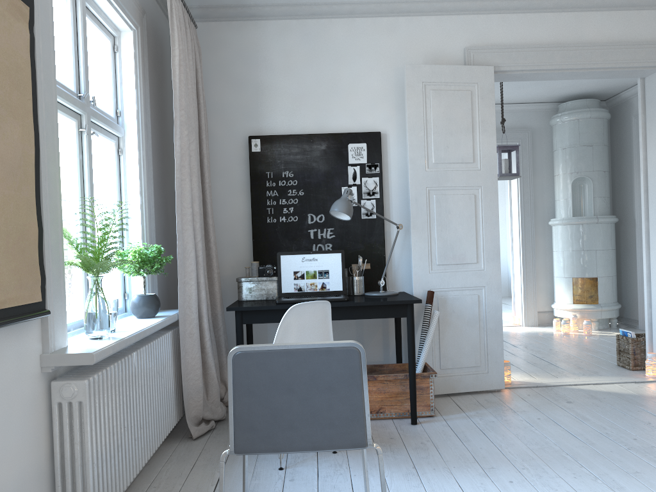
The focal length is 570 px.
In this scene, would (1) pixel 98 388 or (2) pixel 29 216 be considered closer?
(2) pixel 29 216

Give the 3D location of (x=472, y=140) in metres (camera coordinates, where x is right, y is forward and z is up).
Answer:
(1.03, 4.05, 0.83)

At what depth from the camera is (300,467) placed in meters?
2.82

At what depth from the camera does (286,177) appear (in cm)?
406

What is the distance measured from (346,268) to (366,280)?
240 mm

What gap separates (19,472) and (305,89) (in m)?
3.10

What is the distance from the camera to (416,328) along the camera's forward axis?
3982 mm

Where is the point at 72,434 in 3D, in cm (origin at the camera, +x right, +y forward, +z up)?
(-92, 205, -64)

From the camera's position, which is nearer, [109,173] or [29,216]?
[29,216]

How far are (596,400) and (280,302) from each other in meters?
2.22

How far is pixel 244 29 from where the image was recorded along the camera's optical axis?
4096 mm

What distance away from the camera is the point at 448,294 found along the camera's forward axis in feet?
13.2

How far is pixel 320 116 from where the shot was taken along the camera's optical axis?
4.12 metres

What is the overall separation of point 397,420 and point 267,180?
186cm

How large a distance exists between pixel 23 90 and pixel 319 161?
95.0 inches

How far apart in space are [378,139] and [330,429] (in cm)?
269

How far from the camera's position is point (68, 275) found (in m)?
2.52

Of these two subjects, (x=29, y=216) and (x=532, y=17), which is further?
(x=532, y=17)

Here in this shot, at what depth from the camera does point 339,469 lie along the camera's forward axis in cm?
278

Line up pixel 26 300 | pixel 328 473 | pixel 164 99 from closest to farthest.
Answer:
pixel 26 300 < pixel 328 473 < pixel 164 99

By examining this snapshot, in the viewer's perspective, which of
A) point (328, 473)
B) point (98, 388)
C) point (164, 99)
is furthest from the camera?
point (164, 99)

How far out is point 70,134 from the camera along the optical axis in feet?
8.53

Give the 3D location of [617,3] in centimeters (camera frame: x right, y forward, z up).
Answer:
(209, 411, 183)
